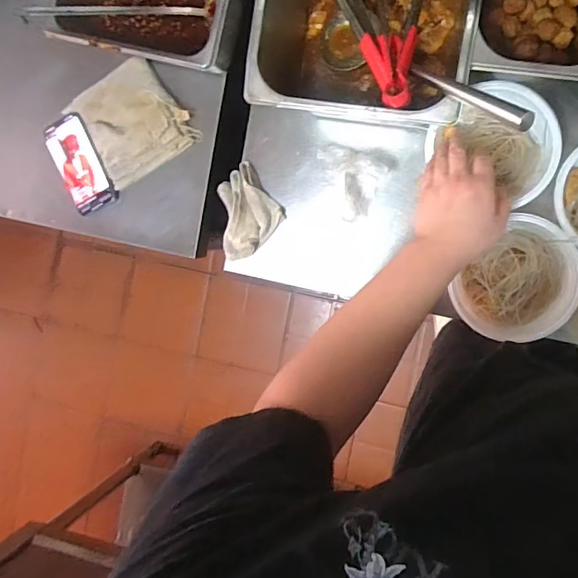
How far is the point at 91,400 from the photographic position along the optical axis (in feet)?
7.00

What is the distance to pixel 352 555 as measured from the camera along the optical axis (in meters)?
0.24

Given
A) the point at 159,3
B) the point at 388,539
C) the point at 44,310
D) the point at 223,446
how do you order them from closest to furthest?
the point at 388,539 → the point at 223,446 → the point at 159,3 → the point at 44,310

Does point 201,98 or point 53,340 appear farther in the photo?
point 53,340

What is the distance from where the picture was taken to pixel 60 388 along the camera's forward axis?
6.724 feet

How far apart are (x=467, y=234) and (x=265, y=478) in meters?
0.31

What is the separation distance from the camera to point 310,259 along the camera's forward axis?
0.72m

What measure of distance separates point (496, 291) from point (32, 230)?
67.57 inches

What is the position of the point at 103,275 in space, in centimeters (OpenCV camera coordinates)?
(-73.0, -7.2, 191.9)

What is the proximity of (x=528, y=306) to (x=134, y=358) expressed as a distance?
57.22 inches

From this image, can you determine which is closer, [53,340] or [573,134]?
[573,134]

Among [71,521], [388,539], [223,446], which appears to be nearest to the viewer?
[388,539]

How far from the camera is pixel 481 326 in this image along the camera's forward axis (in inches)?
23.47

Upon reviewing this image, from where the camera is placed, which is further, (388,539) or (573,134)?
(573,134)

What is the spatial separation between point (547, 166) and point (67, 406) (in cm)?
210.2

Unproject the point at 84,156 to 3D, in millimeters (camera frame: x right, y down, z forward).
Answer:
(-322, -221, 753)

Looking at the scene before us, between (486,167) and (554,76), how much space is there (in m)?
0.12

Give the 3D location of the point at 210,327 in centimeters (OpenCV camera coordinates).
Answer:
(-26.7, 12.6, 168.2)

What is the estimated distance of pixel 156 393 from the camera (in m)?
1.72

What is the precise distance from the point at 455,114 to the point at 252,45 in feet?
0.86

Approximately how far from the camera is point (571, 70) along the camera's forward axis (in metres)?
0.44

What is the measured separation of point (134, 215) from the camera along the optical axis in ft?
2.48

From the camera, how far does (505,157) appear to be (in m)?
0.56
